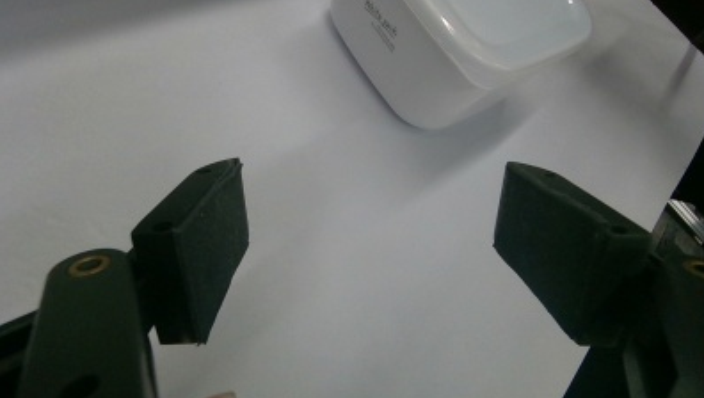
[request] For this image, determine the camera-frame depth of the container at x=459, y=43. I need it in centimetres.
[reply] 16.2 centimetres
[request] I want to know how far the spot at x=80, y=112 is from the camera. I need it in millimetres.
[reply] 153 millimetres
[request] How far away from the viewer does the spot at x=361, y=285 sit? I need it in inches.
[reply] 6.8 inches
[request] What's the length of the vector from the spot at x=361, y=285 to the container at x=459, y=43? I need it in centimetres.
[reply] 11.2 centimetres
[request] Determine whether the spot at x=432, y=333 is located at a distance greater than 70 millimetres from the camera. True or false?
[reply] true
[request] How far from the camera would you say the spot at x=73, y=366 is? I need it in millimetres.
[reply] 48 millimetres
